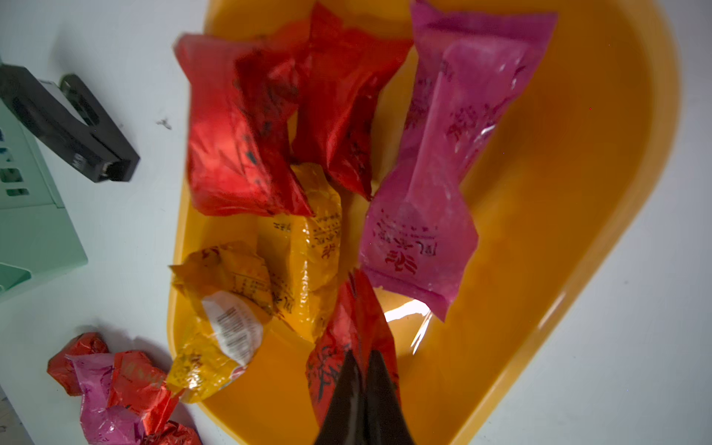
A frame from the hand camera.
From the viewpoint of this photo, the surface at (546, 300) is 85 mm away.
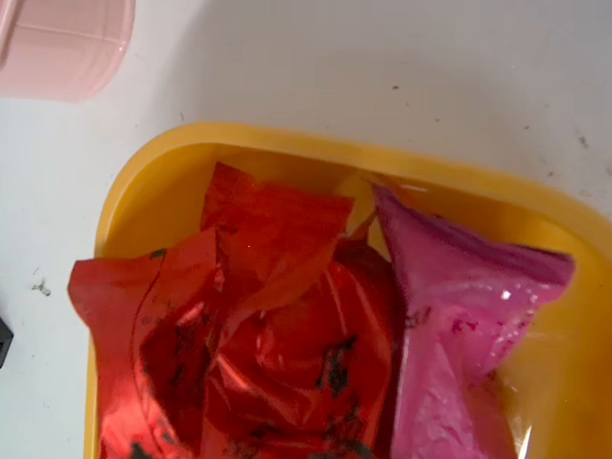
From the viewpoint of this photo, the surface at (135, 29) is 216 mm away.
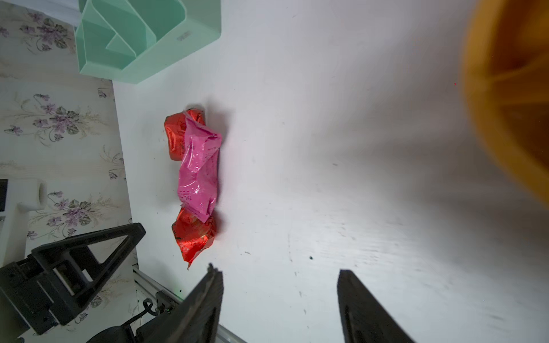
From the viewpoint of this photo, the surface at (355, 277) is 86 mm away.
